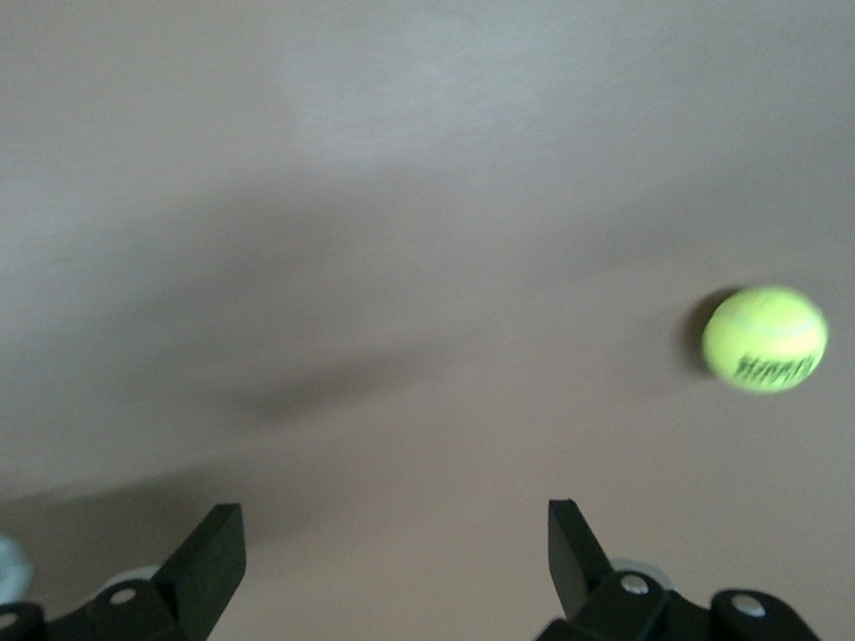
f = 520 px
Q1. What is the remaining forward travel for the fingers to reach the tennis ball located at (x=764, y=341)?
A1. 0.159 meters.

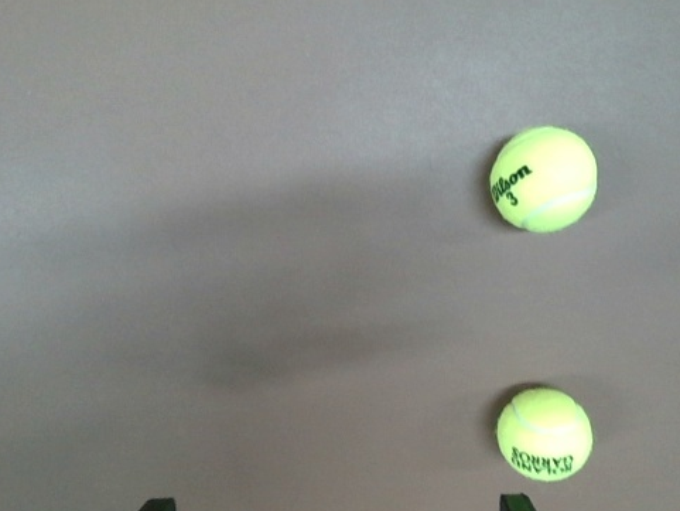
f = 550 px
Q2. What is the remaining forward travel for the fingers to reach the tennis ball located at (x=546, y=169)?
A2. 0.186 meters.

